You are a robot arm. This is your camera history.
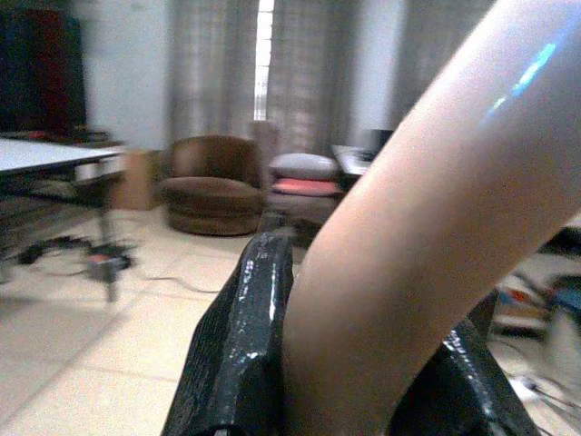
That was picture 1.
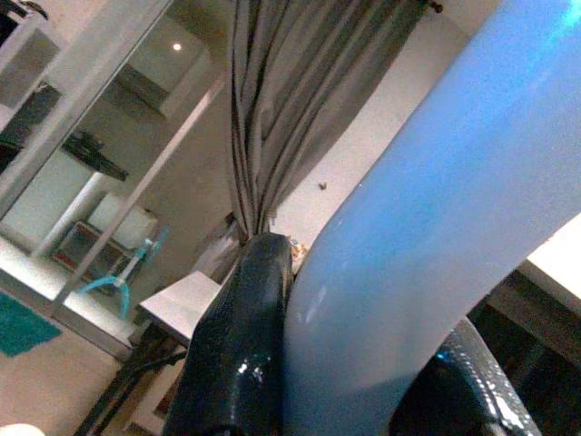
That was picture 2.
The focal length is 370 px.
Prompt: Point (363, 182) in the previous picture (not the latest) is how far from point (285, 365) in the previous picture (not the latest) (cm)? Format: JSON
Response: {"estimate_cm": 3.5}

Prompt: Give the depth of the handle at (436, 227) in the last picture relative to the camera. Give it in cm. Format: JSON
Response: {"estimate_cm": 6.3}

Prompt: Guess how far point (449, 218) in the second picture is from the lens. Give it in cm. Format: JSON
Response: {"estimate_cm": 6.3}

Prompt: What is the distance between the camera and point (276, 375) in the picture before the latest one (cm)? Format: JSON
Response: {"estimate_cm": 5.6}

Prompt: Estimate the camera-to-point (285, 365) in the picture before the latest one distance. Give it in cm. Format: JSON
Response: {"estimate_cm": 6.0}

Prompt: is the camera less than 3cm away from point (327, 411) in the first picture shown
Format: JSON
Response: {"estimate": false}

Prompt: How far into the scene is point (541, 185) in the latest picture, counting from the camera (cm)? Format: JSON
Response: {"estimate_cm": 6.3}

